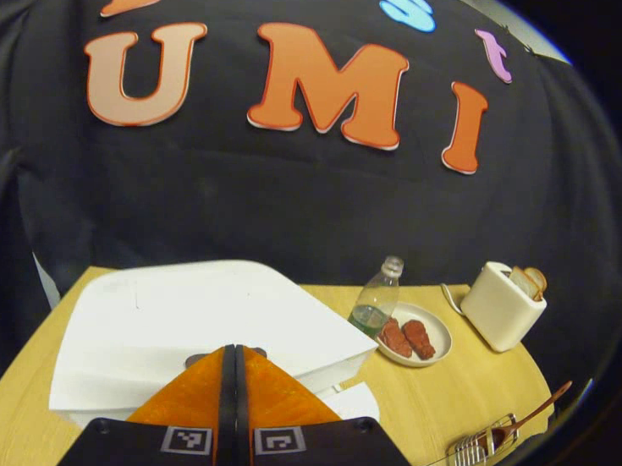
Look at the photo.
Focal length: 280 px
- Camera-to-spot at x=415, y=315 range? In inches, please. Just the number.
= 23.1
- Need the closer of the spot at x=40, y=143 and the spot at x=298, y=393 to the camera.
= spot at x=298, y=393
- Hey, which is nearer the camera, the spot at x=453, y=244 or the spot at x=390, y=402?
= spot at x=390, y=402
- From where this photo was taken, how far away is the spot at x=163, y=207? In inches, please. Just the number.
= 23.3
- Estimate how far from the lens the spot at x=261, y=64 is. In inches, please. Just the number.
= 18.8
